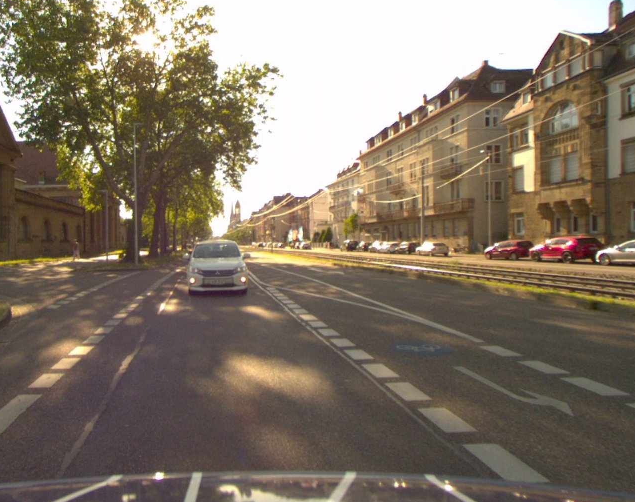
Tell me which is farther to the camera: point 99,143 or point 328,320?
point 99,143

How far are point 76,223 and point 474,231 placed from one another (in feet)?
135

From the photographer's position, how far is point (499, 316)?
9994mm

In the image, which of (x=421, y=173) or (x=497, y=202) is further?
(x=421, y=173)

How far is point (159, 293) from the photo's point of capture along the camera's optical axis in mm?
12874

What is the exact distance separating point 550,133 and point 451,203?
15.8m

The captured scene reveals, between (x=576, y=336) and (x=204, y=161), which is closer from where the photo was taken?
(x=576, y=336)

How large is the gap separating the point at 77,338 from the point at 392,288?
31.5 feet

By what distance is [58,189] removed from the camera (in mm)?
47119

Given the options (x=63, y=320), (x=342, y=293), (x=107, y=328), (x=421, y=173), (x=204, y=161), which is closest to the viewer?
(x=107, y=328)

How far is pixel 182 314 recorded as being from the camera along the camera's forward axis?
9.66 m

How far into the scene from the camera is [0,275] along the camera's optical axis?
16.3m

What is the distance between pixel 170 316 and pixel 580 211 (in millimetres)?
34925

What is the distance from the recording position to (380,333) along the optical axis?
26.9 ft

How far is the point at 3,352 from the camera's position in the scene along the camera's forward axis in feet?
20.2

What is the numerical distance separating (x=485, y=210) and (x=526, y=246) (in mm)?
15055

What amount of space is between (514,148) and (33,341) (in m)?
44.5

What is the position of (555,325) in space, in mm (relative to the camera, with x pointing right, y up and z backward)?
(3815, -1257, -9103)

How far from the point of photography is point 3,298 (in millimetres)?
10576

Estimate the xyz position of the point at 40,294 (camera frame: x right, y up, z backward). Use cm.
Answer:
(-812, -129, -1177)

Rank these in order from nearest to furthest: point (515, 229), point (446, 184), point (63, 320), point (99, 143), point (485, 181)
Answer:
point (63, 320), point (99, 143), point (515, 229), point (485, 181), point (446, 184)

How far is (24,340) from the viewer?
6878mm

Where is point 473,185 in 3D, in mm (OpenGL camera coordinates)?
(14506, 6551, -51235)
